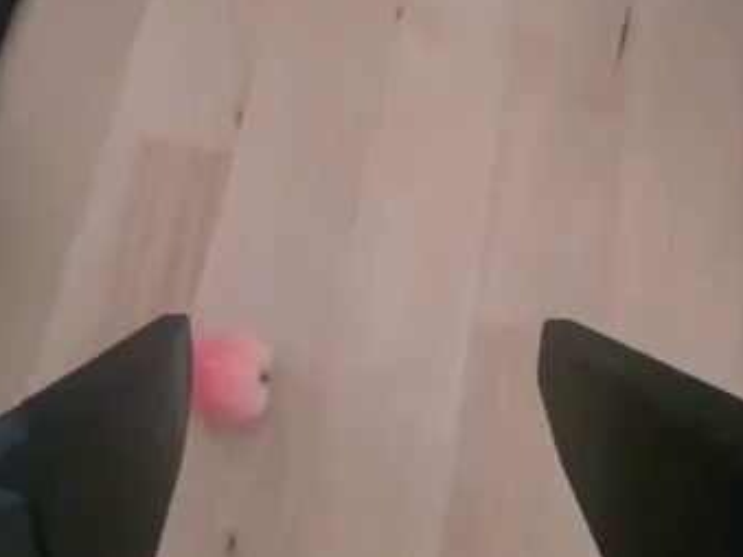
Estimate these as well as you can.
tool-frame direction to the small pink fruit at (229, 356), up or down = down
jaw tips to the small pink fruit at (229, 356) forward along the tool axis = 4 in
